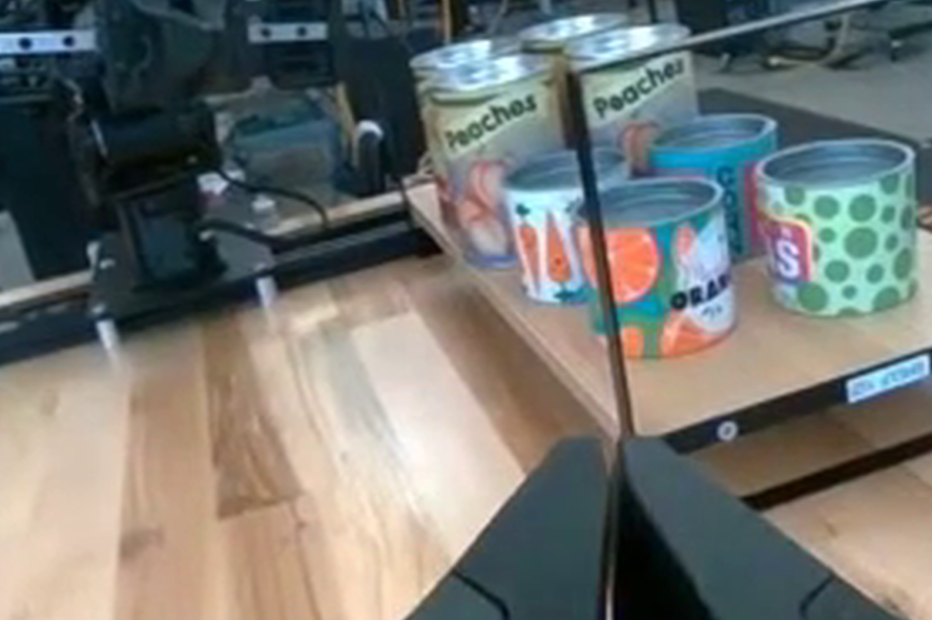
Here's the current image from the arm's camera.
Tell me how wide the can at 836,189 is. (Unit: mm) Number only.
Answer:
61
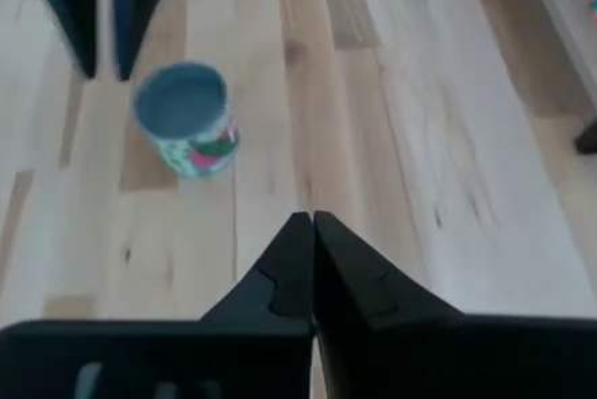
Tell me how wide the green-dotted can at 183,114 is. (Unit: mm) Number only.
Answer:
56
